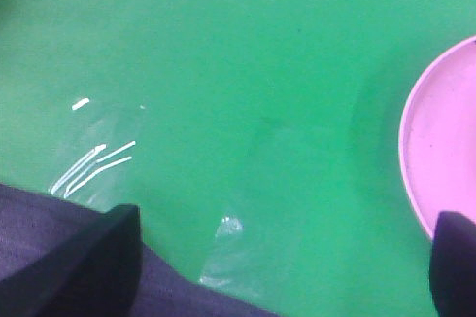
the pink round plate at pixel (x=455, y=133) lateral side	right
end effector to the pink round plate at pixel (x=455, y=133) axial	22.9 cm
